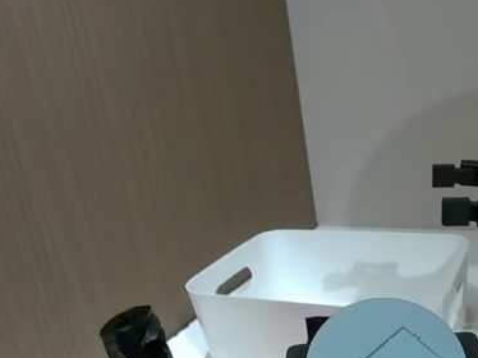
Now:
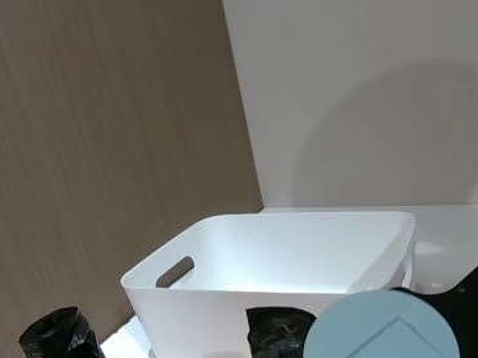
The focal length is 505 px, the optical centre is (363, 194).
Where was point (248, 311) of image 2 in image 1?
[307, 320]
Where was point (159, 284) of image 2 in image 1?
[219, 291]
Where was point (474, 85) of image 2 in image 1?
out of view
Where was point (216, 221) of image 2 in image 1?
[274, 235]
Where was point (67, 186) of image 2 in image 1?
[141, 195]
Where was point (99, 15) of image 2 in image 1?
[178, 40]
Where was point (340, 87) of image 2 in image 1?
[397, 110]
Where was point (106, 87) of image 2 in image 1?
[181, 105]
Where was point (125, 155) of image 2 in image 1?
[194, 169]
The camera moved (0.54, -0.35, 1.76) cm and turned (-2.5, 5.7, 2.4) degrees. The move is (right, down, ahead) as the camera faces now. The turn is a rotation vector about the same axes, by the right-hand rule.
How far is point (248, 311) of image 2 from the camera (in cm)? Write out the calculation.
In image 1: (307, 320)
Lens distortion: small
Corrected for the turn = (307, 320) rotated by (2.5, -5.7, -2.4) degrees = (261, 302)
Parallax in x = 261 - 248 = 13 px
Pixels from centre = 261 - 363 = -102 px
Depth = (focal length * move right - pixels from centre * move ahead) / parallax = (505 * 0.54 - (-102) * 1.76) / 13 = (272.7 - (-179.52)) / 13 = 452.22 / 13 = 34.8 cm
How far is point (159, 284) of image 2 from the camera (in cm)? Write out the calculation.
In image 1: (219, 291)
Lens distortion: small
Corrected for the turn = (219, 291) rotated by (2.5, -5.7, -2.4) degrees = (168, 278)
Parallax in x = 168 - 159 = 9 px, too small to triangulate
Estimated depth ~ 65.2 cm
